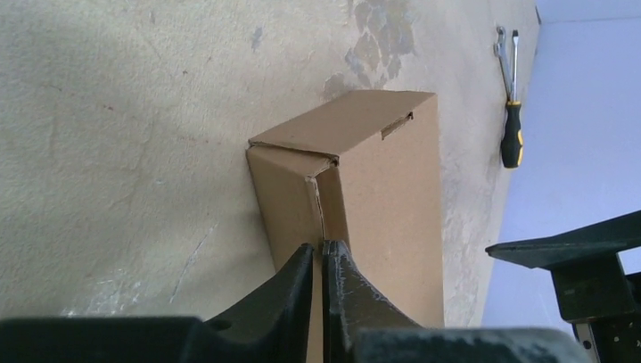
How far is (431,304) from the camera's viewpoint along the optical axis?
24.4 centimetres

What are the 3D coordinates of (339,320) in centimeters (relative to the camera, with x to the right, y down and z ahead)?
(0.4, 2.9, 7.9)

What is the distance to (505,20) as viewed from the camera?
1.599ft

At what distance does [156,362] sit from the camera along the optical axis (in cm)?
3.3

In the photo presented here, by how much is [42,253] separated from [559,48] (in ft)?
2.796

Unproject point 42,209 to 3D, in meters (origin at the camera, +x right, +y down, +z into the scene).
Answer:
(-0.081, 0.008, 0.115)

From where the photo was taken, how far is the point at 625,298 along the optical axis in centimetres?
23.9

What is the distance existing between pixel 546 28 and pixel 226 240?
0.812 meters

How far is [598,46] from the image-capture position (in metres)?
0.674

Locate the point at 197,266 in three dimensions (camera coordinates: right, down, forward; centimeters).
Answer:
(-5.1, 3.5, 16.2)

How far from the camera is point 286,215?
164 mm

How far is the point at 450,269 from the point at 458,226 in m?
0.054

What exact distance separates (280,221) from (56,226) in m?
0.081

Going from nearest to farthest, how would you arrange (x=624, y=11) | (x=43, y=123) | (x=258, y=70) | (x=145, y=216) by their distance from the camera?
(x=43, y=123) → (x=145, y=216) → (x=258, y=70) → (x=624, y=11)

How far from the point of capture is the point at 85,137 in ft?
0.398

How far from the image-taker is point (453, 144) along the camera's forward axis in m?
0.395

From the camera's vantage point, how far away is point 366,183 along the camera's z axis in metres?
0.158

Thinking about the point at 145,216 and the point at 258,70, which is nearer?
the point at 145,216

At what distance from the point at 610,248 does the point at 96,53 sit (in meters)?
0.298

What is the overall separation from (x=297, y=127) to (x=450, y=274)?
357mm

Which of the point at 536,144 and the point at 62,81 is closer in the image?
the point at 62,81

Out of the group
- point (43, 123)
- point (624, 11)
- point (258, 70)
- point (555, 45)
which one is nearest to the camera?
point (43, 123)

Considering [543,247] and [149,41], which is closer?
[149,41]
